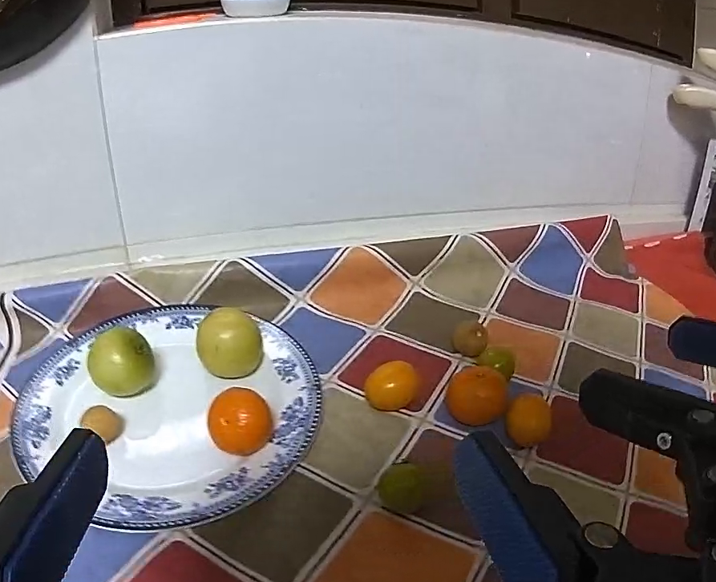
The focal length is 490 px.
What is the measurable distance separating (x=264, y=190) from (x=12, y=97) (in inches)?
9.19

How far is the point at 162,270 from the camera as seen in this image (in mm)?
397

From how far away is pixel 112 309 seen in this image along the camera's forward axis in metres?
0.38

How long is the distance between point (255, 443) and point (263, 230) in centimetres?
21.8

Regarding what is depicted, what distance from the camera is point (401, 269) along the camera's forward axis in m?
0.45

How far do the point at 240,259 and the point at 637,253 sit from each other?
48.2 cm

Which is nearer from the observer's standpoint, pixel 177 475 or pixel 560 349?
pixel 177 475

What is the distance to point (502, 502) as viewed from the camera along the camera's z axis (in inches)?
3.47

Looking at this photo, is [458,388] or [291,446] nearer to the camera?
[291,446]

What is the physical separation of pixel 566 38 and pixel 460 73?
0.15 meters

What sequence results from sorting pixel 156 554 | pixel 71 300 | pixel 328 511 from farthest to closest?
pixel 71 300 > pixel 328 511 > pixel 156 554

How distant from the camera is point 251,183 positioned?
1.346 ft

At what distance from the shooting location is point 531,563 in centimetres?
7.2

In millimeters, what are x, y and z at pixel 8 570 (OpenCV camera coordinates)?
(-53, 45, 53)

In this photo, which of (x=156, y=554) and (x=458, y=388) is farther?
(x=458, y=388)

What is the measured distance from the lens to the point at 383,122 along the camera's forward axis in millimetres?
419

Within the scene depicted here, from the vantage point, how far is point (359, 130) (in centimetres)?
41.6

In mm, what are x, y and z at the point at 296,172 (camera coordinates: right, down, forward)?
(-52, -103, 419)

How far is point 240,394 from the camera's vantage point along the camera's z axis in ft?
0.93

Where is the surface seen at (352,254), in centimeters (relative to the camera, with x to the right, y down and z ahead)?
(-0.5, -3.2, 43.5)

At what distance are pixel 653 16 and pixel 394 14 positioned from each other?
16.30 inches

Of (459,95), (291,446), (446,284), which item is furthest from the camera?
(446,284)

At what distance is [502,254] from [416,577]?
1.099 ft
